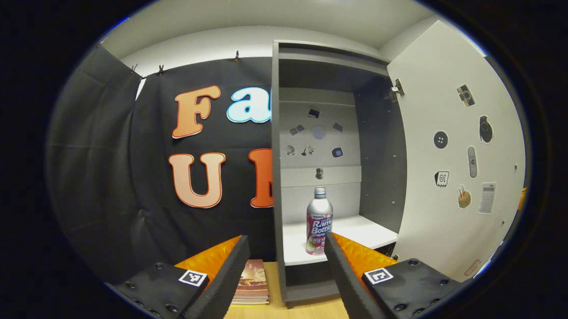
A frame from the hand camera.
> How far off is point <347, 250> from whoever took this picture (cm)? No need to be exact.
10 cm.
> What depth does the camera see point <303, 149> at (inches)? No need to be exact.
Maybe 24 in.
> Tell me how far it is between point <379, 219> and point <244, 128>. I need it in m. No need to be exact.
Just about 0.73 m.
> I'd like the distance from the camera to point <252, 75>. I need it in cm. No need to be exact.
Roughly 80 cm from the viewpoint.
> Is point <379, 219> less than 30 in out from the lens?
Yes
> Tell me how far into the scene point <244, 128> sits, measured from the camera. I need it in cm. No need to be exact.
Estimated at 75 cm.
